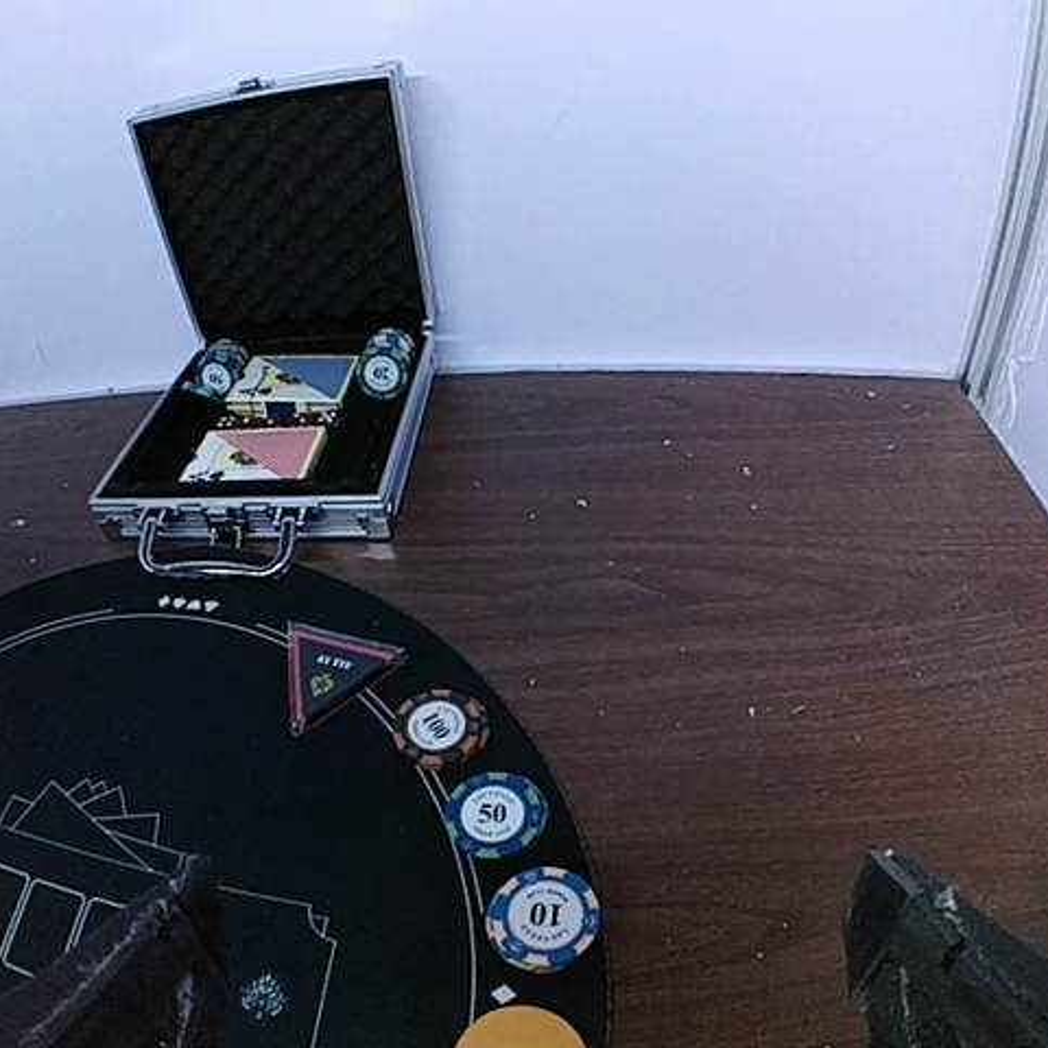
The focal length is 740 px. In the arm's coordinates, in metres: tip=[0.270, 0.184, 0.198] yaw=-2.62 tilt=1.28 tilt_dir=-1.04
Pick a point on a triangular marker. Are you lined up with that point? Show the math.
Triangular marker: pixel (330, 664)
Where the gripper would land if lowered vertically: below the image
Gap right in the image: about -0.112 m
Gap up in the image: about 0.190 m
Image right, in the arm's axes = (cos(yaw), sin(yaw)) = (cos(-2.62), sin(-2.62)) = (-0.867, -0.498)
Image up, in the arm's axes = (-sin(yaw), cos(yaw)) = (0.498, -0.867)
Move = gap right * image right + gap up * image up = -0.112 * (-0.867, -0.498) + 0.190 * (0.498, -0.867) = (0.192, -0.109) m
Target = tip + move = (0.270, 0.184) + (0.192, -0.109) = (0.462, 0.075) m
Length of the move = sqrt(0.192^2 + (-0.109)^2) = 0.221 m
Lined up (within 0.02 m)? 0.221 >= 0.02, so no
